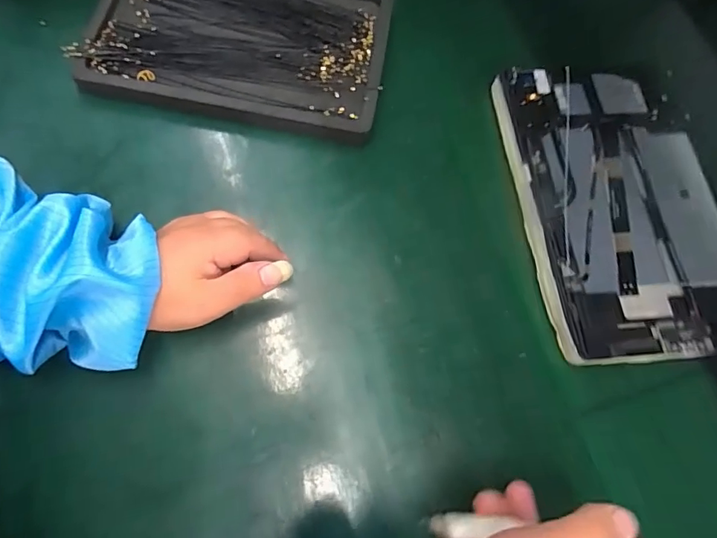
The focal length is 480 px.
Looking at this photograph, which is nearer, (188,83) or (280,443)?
(280,443)

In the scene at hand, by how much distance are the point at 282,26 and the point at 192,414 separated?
32.3 centimetres

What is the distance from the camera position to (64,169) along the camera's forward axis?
0.35 metres

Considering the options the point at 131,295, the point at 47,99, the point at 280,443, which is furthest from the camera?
the point at 47,99

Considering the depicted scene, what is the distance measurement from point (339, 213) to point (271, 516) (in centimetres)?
20.9

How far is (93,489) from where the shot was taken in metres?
0.31

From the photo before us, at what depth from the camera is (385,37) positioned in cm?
40.8

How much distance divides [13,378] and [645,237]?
18.33 inches

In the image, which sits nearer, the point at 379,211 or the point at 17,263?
the point at 17,263

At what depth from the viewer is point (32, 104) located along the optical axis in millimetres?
360

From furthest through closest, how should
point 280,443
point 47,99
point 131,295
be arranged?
point 47,99 > point 280,443 > point 131,295

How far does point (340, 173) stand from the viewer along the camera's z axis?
0.38m

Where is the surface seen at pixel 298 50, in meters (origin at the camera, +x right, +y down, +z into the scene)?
(-0.052, -0.189, 0.391)

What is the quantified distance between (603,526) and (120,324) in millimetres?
273

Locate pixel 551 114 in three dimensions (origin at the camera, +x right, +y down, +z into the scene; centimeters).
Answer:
(15.8, -12.9, 39.8)

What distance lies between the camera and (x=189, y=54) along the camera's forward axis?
377 millimetres

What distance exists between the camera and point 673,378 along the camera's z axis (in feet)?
1.27

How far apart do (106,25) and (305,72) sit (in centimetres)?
17.6

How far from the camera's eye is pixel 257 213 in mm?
362

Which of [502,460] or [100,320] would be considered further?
[502,460]

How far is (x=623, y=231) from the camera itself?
381 mm

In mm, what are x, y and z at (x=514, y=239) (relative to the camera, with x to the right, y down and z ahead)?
(118, -25, 378)

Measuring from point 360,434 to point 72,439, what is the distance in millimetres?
190
